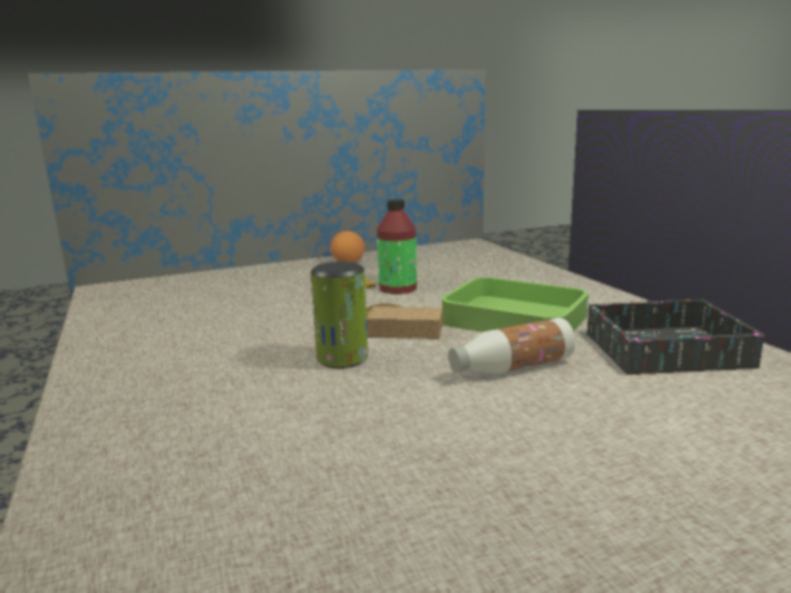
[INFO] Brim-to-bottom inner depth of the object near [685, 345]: 0.04 m
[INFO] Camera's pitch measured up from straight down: 73 degrees
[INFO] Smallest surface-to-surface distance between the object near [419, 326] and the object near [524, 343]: 0.10 m
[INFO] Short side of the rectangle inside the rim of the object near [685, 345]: 0.13 m
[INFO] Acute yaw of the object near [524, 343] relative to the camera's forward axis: 67 degrees
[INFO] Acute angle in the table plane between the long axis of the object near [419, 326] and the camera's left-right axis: 8 degrees
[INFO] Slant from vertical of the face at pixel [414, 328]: 1 degree
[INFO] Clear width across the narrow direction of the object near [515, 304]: 0.14 m
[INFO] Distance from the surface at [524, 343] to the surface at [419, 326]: 0.17 m
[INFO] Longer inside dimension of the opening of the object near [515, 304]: 0.17 m
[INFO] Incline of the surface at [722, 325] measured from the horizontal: 89 degrees
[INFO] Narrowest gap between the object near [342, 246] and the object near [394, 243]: 0.14 m
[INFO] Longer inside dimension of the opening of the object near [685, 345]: 0.15 m
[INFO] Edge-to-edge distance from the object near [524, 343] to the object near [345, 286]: 0.11 m
